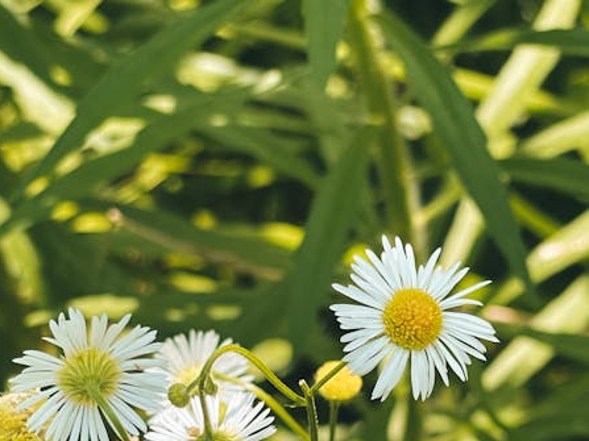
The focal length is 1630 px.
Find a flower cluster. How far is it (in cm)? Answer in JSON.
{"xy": [214, 424], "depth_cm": 17.7}
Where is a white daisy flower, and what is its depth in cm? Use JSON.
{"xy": [409, 320], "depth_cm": 16.6}
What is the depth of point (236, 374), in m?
0.187
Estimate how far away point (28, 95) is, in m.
0.310
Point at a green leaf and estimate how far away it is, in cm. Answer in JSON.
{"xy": [460, 138], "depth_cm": 23.3}
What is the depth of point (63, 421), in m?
0.170
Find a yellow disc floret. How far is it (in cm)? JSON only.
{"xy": [16, 432], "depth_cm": 17.2}
